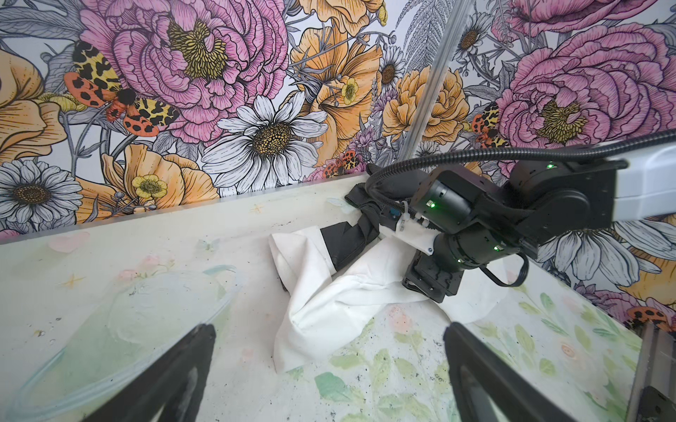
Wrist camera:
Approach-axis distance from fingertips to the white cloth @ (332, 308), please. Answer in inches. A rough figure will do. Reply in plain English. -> Along the gripper's pointing direction, the white cloth @ (332, 308) lies ahead of the fingertips by 6in.
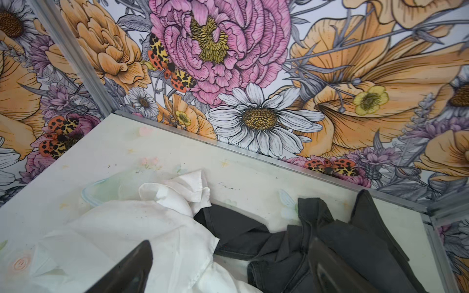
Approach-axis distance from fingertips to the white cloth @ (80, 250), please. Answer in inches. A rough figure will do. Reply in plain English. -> Along the gripper's pointing direction, the white cloth @ (80, 250) lies ahead of the fingertips by 6in.
